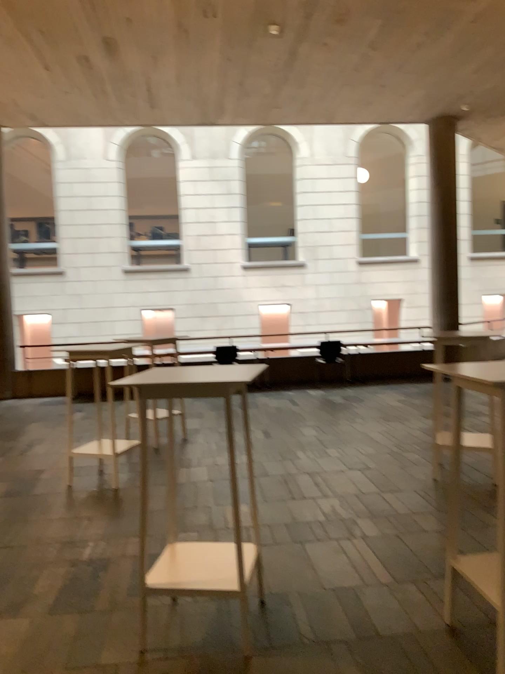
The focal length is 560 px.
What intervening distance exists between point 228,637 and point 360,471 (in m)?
2.48

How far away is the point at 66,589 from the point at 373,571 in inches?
65.3

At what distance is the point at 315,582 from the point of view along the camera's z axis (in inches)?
117

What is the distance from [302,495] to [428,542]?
111 cm

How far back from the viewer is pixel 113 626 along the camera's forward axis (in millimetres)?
2623

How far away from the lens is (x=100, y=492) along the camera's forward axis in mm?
4477

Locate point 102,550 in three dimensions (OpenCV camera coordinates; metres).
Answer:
(-0.93, 1.32, 3.45)

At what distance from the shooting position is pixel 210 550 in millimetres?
2727

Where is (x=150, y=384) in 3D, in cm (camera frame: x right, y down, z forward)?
(-45, 22, 246)

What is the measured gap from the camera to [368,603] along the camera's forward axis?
2.76 meters

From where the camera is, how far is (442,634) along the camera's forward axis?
247 cm

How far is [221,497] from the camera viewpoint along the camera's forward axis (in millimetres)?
4371

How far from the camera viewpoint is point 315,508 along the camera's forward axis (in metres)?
4.02

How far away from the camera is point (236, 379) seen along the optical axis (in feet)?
8.00

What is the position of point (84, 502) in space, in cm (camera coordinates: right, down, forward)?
(-129, 127, 426)
